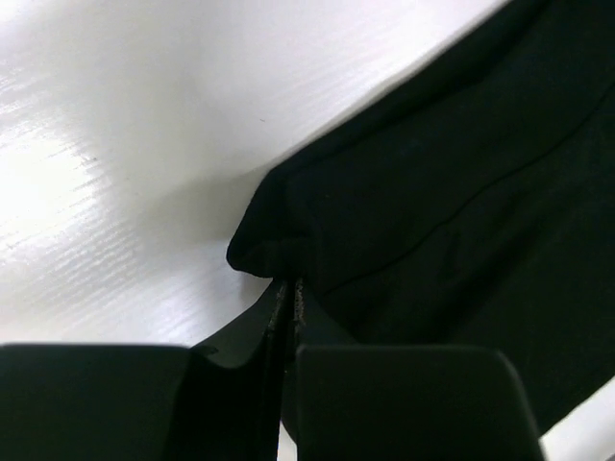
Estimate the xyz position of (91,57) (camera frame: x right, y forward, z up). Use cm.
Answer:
(-7.1, 12.2, 5.8)

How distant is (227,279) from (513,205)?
15.7 cm

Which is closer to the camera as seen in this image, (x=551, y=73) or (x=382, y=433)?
(x=382, y=433)

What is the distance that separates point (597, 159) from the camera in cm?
21.4

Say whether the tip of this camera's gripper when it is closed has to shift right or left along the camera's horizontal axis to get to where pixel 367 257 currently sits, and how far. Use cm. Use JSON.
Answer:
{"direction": "right", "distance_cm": 3.5}

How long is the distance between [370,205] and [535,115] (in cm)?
9.9

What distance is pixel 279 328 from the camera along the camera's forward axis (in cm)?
8.9

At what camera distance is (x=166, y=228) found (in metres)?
0.15

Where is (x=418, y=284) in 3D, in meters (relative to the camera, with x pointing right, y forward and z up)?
(0.059, 0.202, -0.027)

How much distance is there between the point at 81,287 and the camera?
150mm

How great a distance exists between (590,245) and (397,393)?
0.27 meters

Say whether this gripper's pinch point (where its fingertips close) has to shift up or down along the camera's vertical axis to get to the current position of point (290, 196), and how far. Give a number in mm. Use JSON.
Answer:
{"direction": "up", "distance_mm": 33}

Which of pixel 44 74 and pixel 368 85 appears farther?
pixel 368 85

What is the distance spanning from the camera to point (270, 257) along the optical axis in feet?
0.54

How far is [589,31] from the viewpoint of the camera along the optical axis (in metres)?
0.18

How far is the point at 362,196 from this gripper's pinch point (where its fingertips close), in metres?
0.05

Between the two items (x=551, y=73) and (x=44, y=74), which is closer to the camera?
(x=44, y=74)

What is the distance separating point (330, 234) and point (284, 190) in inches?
1.15

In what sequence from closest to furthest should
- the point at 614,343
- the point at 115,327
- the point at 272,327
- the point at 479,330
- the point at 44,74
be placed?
the point at 272,327 → the point at 44,74 → the point at 115,327 → the point at 479,330 → the point at 614,343

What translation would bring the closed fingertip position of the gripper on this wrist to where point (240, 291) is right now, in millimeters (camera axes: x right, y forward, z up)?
(-25, 28, -10)

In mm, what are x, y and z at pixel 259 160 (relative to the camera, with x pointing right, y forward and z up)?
(-20, 156, 30)

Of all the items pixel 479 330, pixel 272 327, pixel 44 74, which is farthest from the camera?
pixel 479 330

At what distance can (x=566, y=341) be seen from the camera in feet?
0.88

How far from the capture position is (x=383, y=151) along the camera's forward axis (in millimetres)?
168

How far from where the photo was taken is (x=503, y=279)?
221 mm

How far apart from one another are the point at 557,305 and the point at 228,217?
0.23 metres

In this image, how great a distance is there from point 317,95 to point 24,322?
0.15 meters
